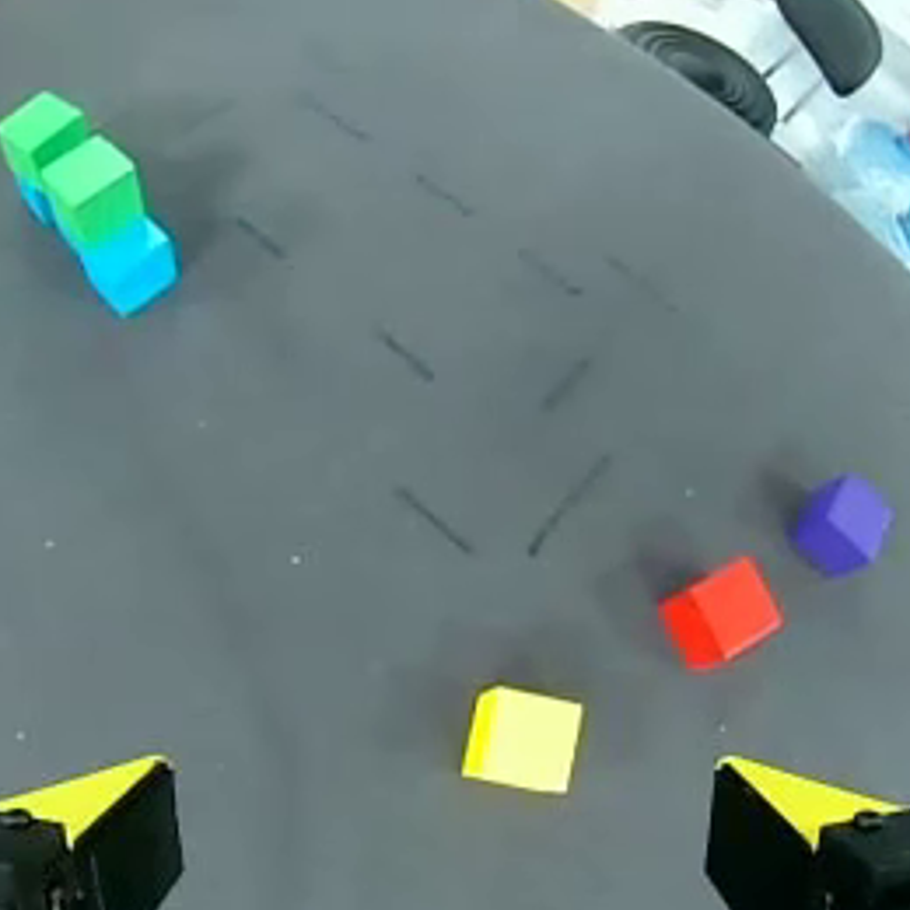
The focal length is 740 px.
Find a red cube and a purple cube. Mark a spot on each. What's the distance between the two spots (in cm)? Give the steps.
Red cube: at (722, 614), depth: about 25.9 cm
Purple cube: at (841, 533), depth: about 28.3 cm
Difference across the image: about 6.9 cm
Depth difference = 28.3 - 25.9 = 2.4 cm
Distance = sqrt(difference across the image^2 + depth difference^2) = sqrt(6.9^2 + 2.4^2) = 7.3 cm
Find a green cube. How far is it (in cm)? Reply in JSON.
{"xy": [47, 124], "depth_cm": 24.3}
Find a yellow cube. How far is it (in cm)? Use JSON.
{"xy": [523, 743], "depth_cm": 23.1}
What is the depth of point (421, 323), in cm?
31.0
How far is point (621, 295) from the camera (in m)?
0.337
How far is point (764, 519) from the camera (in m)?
0.313
